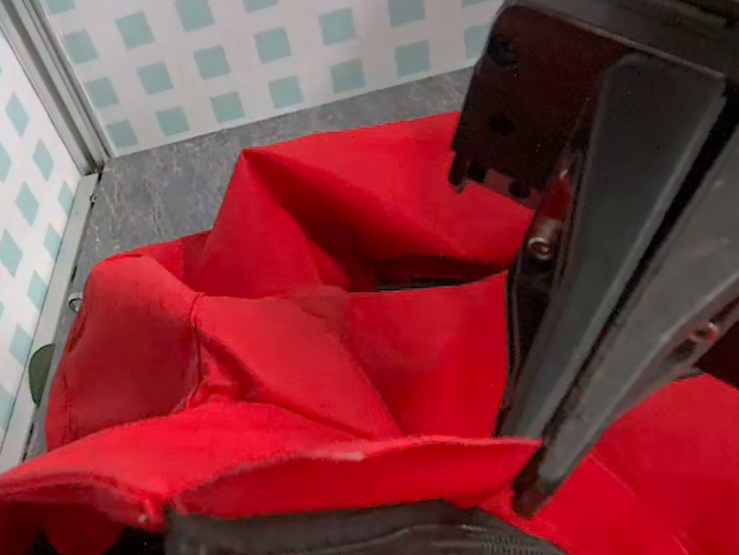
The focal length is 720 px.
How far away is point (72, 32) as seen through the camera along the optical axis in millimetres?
655

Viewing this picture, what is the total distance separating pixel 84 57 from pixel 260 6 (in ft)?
0.577

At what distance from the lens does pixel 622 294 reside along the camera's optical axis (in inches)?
5.76

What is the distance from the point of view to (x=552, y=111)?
0.183 meters

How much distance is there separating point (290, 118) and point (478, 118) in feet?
1.627

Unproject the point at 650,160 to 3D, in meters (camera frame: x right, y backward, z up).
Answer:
(0.048, -0.152, 0.019)

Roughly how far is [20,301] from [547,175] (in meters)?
0.506

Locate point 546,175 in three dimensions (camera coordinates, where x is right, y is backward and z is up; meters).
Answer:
(0.040, -0.197, 0.022)

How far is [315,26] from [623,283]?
1.920ft

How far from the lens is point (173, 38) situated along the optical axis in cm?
67.3

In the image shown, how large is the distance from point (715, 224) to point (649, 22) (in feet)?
0.144

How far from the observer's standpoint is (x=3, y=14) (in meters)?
0.605

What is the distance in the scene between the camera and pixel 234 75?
70.6 centimetres

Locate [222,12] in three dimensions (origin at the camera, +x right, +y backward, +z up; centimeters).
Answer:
(-13.8, -66.2, 22.4)

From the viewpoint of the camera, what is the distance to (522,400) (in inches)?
5.41

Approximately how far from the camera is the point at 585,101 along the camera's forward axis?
0.582ft

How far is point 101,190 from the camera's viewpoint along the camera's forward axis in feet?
2.179
